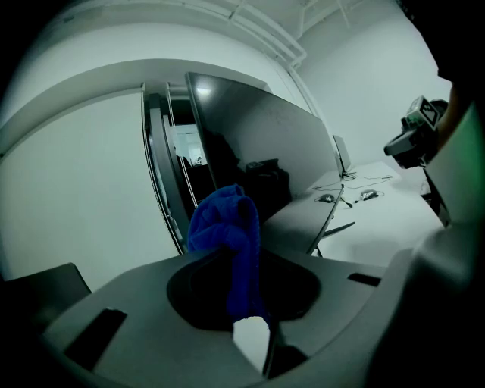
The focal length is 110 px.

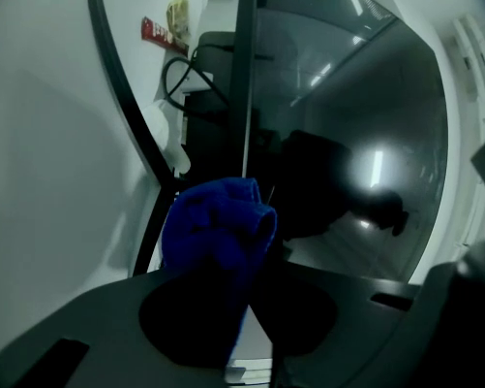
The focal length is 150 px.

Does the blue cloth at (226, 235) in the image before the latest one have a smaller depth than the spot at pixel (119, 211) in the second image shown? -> yes
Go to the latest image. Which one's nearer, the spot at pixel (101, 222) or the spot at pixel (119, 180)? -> the spot at pixel (101, 222)
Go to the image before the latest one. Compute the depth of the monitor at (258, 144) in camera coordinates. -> 6.0 in
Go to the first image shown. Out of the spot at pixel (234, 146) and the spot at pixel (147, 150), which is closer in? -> the spot at pixel (234, 146)
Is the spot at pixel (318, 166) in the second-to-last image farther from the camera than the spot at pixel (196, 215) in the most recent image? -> yes
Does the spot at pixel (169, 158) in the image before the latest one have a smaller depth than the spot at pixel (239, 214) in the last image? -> no
